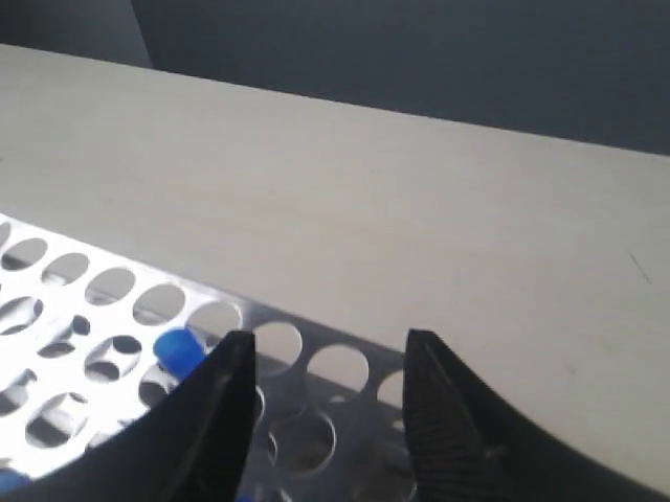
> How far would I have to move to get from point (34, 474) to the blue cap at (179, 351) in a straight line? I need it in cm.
6.4 centimeters.
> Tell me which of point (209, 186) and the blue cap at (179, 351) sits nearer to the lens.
The blue cap at (179, 351).
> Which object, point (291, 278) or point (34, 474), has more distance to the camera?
Point (291, 278).
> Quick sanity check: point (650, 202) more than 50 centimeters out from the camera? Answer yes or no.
No.
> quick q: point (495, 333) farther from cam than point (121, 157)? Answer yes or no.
No.
